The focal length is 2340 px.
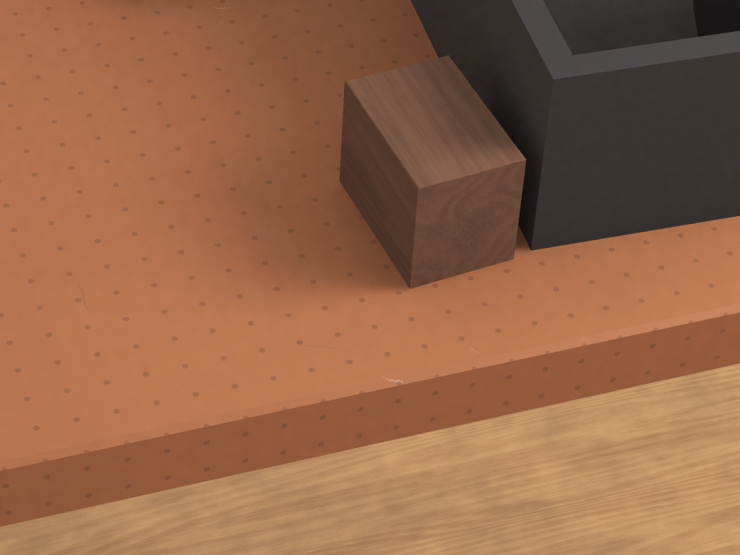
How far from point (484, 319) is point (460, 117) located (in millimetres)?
67

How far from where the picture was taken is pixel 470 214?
76.4 centimetres

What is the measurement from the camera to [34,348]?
74.9 centimetres

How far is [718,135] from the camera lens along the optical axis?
0.780m

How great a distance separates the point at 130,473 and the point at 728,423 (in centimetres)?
133.2

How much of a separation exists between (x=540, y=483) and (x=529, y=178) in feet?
3.902

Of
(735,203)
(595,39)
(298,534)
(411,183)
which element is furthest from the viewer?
(298,534)

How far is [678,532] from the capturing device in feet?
6.294

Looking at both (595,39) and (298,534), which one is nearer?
(595,39)

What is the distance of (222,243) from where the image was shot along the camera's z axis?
788mm

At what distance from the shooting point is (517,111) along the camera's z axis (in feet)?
2.568

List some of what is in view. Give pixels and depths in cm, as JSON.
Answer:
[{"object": "block", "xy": [431, 170], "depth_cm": 75.1}]

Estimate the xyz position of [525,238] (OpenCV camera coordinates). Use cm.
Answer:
(5.3, -1.3, 79.7)

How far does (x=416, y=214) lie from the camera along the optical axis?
75.3 centimetres

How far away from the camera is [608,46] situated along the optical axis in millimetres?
870

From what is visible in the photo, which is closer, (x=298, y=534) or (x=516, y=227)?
(x=516, y=227)

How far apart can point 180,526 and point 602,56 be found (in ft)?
3.945

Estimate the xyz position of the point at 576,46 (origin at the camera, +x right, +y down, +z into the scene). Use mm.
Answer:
(77, -86, 869)
